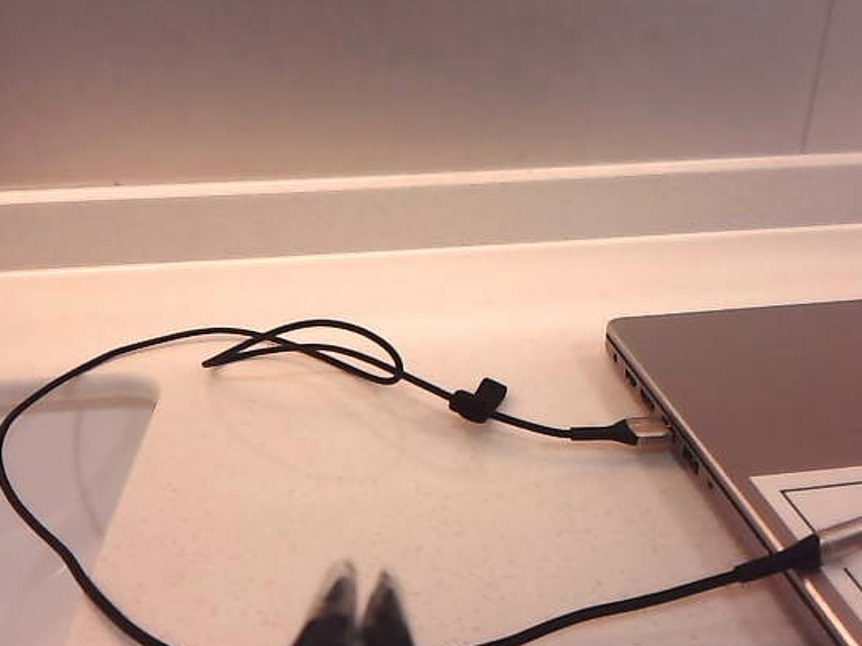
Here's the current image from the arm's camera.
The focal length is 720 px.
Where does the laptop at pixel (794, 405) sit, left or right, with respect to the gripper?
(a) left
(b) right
(b) right
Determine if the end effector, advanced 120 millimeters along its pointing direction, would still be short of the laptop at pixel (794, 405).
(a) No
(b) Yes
(b) Yes
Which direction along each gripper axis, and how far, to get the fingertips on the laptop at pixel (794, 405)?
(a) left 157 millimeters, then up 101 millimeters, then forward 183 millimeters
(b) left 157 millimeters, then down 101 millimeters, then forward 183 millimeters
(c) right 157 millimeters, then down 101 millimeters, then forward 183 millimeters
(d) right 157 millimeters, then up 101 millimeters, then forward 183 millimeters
(c) right 157 millimeters, then down 101 millimeters, then forward 183 millimeters
